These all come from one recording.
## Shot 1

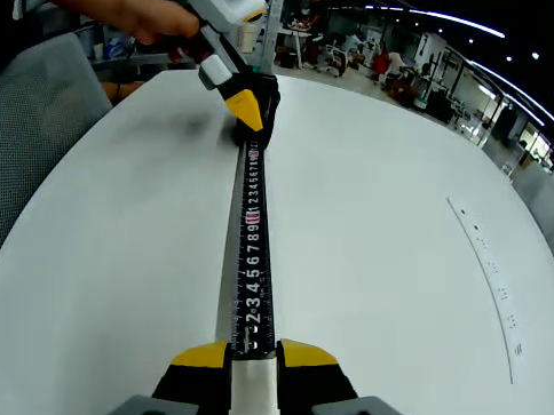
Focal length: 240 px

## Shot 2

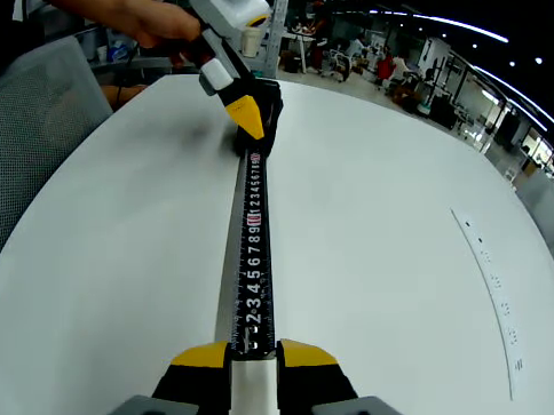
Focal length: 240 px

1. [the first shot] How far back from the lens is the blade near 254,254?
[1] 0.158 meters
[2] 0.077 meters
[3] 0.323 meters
[1] 0.158 meters
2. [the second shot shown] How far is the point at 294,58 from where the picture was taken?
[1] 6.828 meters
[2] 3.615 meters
[2] 3.615 meters
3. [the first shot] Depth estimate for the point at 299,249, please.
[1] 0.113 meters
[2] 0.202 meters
[2] 0.202 meters
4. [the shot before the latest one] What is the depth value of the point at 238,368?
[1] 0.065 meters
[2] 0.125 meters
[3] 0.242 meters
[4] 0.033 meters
[2] 0.125 meters
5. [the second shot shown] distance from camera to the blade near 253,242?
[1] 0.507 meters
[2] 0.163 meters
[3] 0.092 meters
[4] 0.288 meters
[2] 0.163 meters
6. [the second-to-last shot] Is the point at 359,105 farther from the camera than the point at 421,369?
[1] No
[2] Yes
[2] Yes
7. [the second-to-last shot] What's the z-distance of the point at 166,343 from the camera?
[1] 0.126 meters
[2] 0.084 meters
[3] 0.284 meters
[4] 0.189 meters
[1] 0.126 meters
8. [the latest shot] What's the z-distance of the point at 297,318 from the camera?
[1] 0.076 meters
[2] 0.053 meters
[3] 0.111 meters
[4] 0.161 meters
[4] 0.161 meters
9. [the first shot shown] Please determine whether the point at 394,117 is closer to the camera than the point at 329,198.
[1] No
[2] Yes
[1] No
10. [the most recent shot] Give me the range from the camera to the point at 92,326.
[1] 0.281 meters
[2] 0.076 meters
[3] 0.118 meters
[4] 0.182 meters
[3] 0.118 meters
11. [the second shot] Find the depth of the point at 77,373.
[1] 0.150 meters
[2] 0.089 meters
[2] 0.089 meters
